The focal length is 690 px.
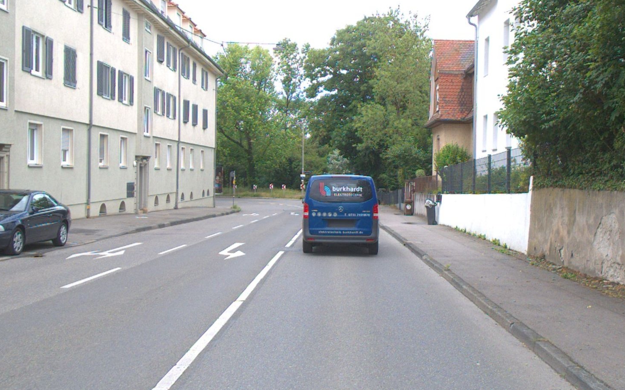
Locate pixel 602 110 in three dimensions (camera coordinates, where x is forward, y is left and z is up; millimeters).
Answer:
(10914, -4635, 1292)

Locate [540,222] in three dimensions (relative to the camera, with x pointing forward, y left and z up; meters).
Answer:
(15.40, -5.11, -0.59)

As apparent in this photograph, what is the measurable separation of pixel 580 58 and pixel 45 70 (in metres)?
19.5

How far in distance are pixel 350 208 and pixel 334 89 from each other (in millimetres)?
48040

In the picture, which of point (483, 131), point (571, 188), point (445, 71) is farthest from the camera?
point (445, 71)

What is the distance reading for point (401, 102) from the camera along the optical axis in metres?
54.1

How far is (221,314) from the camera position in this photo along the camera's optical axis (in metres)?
8.67

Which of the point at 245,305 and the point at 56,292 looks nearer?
the point at 245,305

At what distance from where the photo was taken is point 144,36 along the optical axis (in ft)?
118

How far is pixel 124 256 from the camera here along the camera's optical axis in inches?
645

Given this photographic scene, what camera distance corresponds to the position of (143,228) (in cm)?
2542

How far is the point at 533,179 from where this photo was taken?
16.1 m

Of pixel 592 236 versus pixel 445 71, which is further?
pixel 445 71

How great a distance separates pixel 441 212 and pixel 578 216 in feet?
58.7

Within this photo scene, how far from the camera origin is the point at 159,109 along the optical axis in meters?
40.9

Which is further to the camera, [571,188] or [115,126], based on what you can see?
[115,126]

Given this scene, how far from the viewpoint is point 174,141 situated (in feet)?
145

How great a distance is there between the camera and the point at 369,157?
6266cm

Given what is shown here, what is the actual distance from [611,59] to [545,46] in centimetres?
138

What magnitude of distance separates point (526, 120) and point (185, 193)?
36.6 metres

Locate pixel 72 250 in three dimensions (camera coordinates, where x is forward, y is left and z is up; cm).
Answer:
(1800, 616, -136)

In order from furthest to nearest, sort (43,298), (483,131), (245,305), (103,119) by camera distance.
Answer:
1. (103,119)
2. (483,131)
3. (43,298)
4. (245,305)

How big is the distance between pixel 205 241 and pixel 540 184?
984 centimetres
